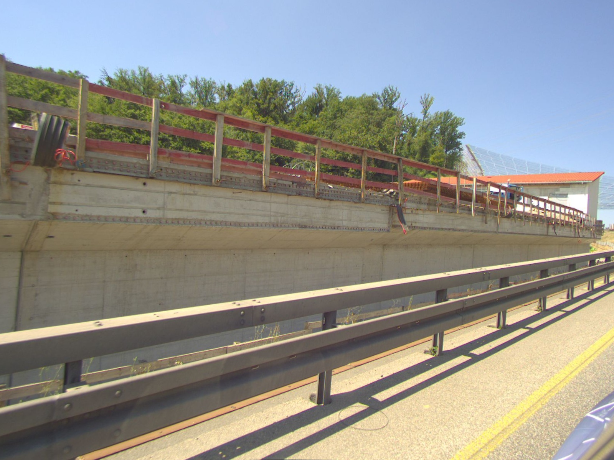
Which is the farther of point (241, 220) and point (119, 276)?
point (241, 220)

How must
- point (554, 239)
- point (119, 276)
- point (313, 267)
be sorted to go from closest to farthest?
point (119, 276), point (313, 267), point (554, 239)

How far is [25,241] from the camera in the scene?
6.43 metres

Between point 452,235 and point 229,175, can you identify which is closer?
point 229,175

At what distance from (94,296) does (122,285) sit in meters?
0.54

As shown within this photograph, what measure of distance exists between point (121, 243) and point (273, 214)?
3453 millimetres

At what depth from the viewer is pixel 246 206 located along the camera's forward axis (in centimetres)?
872

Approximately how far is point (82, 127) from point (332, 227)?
260 inches

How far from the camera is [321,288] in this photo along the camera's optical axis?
12098 mm

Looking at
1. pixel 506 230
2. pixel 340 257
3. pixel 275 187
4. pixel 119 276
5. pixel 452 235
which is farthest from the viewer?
pixel 506 230

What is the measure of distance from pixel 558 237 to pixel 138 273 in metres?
32.0

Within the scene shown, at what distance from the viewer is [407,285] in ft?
52.5

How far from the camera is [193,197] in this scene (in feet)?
25.7

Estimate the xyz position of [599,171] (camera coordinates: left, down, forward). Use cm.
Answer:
(-3496, -670, 4683)

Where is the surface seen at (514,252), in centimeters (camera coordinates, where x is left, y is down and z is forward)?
(-1355, 143, 2539)

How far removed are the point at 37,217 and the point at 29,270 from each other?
4.56 feet

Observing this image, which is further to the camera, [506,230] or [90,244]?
[506,230]

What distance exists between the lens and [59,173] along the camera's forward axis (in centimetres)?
613

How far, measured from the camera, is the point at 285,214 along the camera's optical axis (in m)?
9.64

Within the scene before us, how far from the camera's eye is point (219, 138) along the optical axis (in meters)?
8.12

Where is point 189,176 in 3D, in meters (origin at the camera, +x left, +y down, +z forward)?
(2.42, -1.06, 7.75)

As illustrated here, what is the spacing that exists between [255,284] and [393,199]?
5.65m

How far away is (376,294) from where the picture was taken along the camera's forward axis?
47.2 feet
